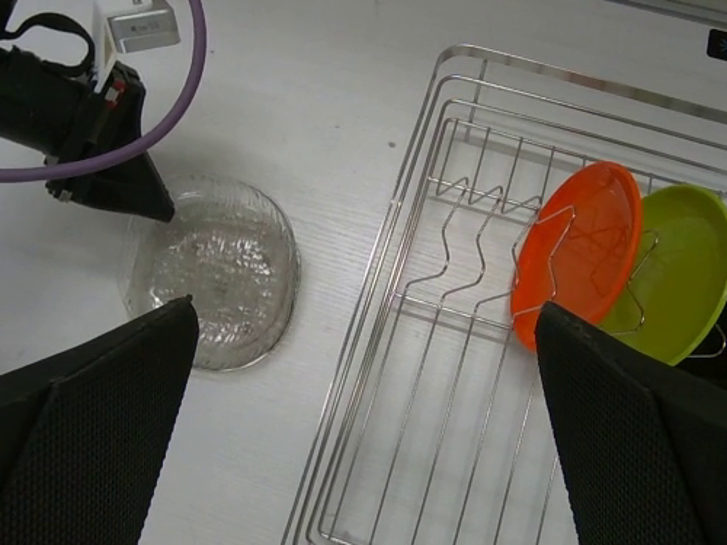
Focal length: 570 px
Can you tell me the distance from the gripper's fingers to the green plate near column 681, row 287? Close to 31.6 centimetres.
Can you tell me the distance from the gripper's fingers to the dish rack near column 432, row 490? Close to 35.4 centimetres.
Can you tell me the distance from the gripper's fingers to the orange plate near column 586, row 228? Close to 31.5 centimetres.
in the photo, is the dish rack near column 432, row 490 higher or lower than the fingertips In the photo, the dish rack near column 432, row 490 appears lower than the fingertips.
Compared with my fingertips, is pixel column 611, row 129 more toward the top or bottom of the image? Pixel column 611, row 129 is closer to the top edge than the fingertips.
